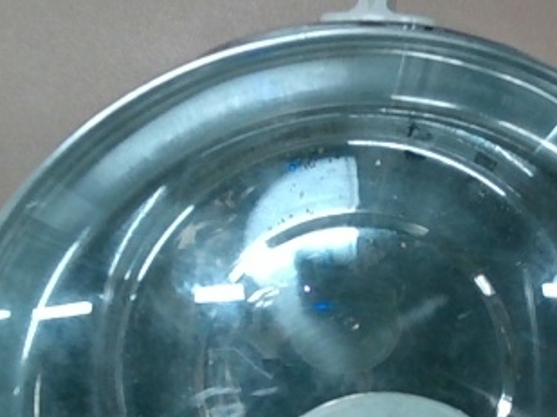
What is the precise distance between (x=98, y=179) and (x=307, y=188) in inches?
2.13

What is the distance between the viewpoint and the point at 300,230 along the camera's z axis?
19.7 cm

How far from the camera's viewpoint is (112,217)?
190 mm

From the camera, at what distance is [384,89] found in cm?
18.0

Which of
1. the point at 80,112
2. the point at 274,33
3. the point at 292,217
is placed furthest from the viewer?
the point at 80,112

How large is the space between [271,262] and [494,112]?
73mm

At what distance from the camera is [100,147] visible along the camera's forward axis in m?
0.18

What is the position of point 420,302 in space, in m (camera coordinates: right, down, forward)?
(0.041, 0.027, 0.197)

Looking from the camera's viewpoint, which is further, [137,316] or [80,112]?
[80,112]

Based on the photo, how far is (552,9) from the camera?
31.1cm

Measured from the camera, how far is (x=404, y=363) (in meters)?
0.20

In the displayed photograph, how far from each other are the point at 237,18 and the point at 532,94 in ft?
0.57

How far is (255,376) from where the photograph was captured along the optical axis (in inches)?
7.94

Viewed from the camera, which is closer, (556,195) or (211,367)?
(556,195)

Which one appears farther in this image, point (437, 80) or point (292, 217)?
point (292, 217)

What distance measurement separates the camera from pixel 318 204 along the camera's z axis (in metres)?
0.20

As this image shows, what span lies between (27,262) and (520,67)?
0.435 feet

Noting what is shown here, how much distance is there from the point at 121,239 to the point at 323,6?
16.8 centimetres

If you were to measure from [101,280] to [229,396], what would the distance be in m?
0.05

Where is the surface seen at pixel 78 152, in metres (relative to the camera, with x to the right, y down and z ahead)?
(-0.048, -0.013, 0.177)

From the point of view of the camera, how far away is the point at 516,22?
1.023 feet

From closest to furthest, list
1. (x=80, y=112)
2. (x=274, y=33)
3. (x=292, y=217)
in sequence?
(x=274, y=33)
(x=292, y=217)
(x=80, y=112)

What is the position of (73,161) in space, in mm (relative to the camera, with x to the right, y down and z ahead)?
(-49, -11, 178)
